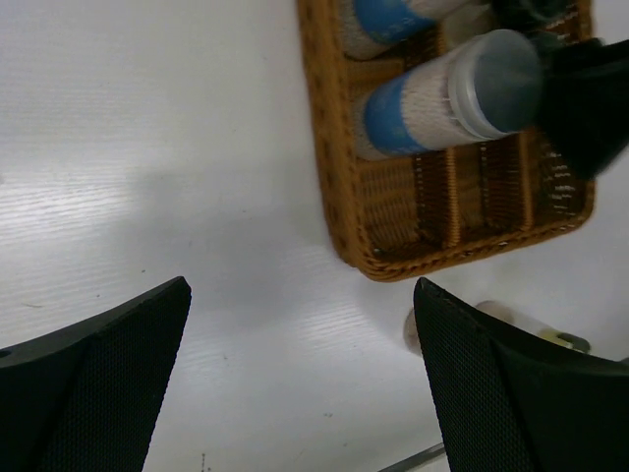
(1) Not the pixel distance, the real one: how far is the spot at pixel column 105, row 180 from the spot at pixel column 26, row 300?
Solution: About 10.0 centimeters
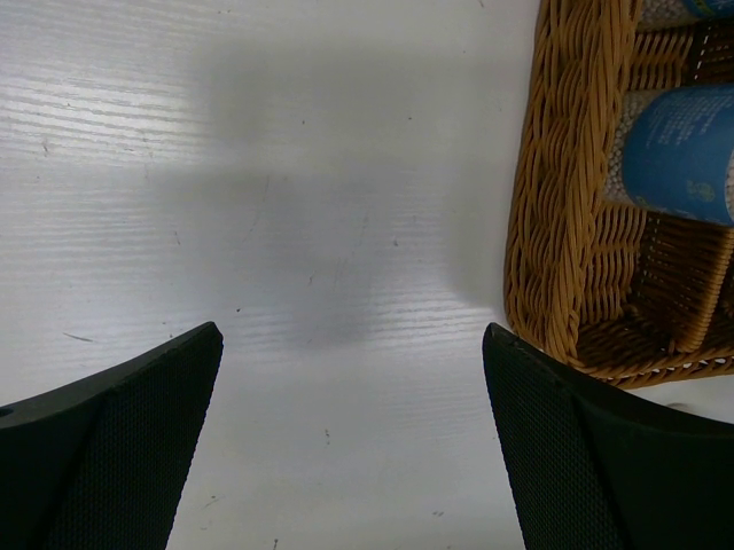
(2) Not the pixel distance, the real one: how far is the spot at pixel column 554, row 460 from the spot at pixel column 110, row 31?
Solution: About 21.7 centimeters
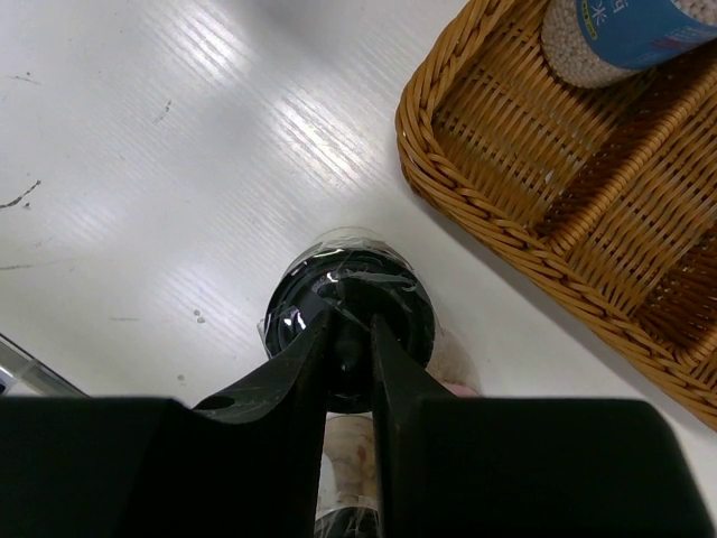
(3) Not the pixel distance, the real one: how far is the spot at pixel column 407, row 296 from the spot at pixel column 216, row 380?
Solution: About 16.8 centimeters
